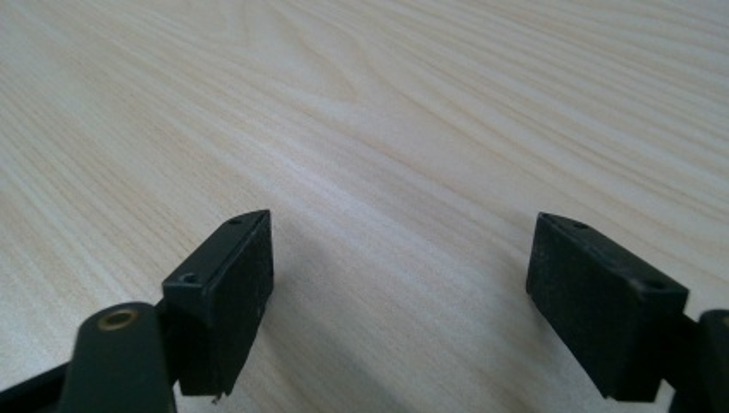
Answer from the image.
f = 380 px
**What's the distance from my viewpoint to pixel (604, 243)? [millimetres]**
Depth: 73 millimetres.

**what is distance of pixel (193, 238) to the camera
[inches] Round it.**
The camera is 4 inches from pixel (193, 238).

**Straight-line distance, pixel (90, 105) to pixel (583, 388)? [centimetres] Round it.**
My estimate is 19 centimetres.

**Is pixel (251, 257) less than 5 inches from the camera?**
Yes.

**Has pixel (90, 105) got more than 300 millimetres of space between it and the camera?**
No.

